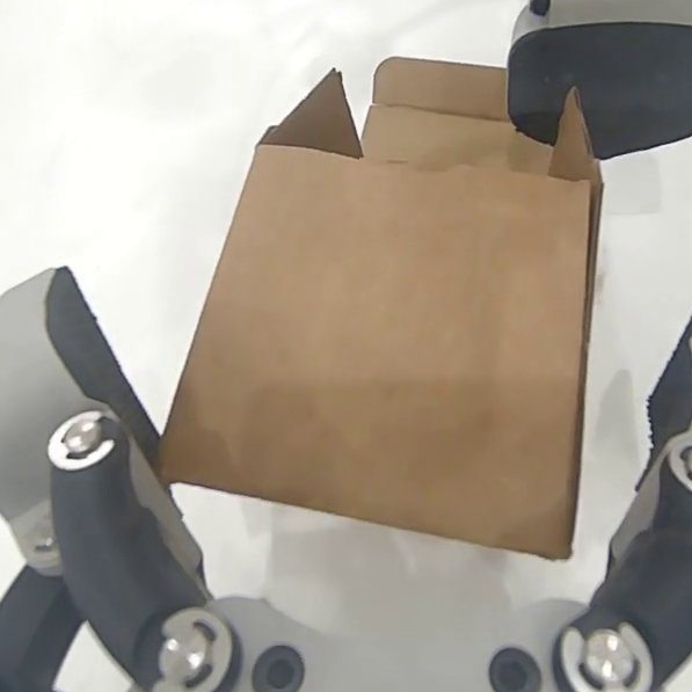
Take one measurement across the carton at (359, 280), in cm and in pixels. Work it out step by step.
Real size ≈ 7.6 cm
Endpoints: (221, 252), (589, 328)
Size in the image = √((589 - 221)² + (328 - 252)²) = 376 px
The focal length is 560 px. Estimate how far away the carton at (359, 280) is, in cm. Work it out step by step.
Depth = focal length × real size / size in the image = 560 × 7.6 / 376 = 11.3 cm
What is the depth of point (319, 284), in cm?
11.0
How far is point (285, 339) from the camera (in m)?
0.106
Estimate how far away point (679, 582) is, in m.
0.067
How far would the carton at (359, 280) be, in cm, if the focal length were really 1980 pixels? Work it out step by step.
Depth = focal length × real size / size in the image = 1980 × 7.6 / 376 = 40.0 cm
